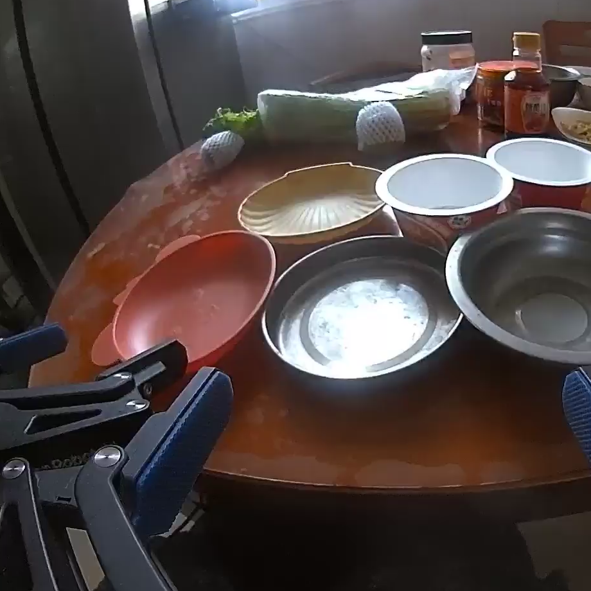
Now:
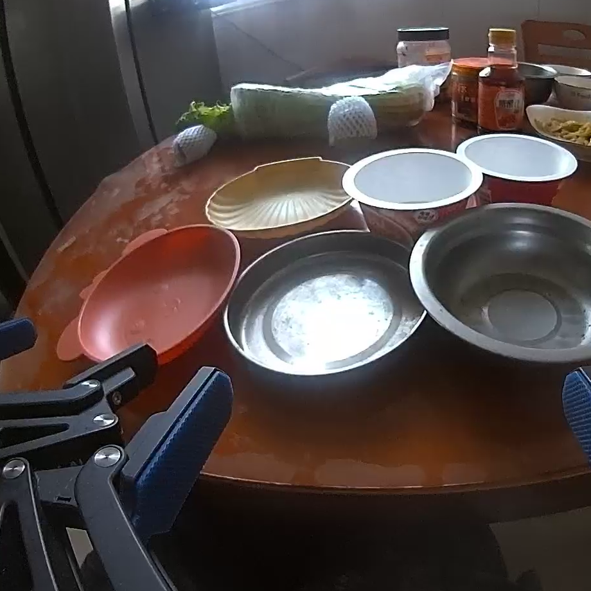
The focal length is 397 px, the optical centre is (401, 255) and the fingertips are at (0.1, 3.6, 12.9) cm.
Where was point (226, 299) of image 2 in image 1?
[263, 305]
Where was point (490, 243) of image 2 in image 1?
[522, 247]
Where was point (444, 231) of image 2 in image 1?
[477, 236]
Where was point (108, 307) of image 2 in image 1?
[142, 313]
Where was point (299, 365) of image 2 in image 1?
[338, 369]
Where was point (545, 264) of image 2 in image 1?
[575, 268]
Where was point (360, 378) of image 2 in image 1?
[399, 380]
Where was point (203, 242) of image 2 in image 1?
[237, 248]
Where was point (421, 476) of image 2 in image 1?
[461, 475]
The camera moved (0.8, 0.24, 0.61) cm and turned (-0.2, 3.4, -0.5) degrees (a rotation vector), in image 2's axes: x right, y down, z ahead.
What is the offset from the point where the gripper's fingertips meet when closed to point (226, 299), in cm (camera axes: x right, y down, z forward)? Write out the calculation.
Match in image 1: (263, 305)
Lens distortion: too large to triangulate
Depth by eye ~ 24.1 cm
Right of the camera ~ -11.5 cm
Down from the camera ~ 2.9 cm
Offset = (right, down, depth) - fingertips = (-11.5, 2.9, 24.1) - (0.1, 3.6, 12.9) = (-11.6, -0.7, 11.2) cm
Between the fingers? no
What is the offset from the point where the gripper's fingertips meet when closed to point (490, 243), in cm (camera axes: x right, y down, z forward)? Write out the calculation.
Match in image 1: (522, 247)
Lens distortion: small
With the camera's turn undone = (522, 247) rotated by (0.2, -3.4, 0.5) degrees = (497, 247)
Shift in x = 497 - 490 = 7 px, too small to triangulate
Depth by eye ~ 27.7 cm
Right of the camera = (x - centre x) * depth / focal length = (490 - 401) * 27.7 / 397 = 6.2 cm
Down from the camera = (y - centre y) * depth / focal length = (243 - 255) * 27.7 / 397 = -0.8 cm
Offset = (right, down, depth) - fingertips = (6.2, -0.8, 27.7) - (0.1, 3.6, 12.9) = (6.1, -4.4, 14.8) cm
Between the fingers? no
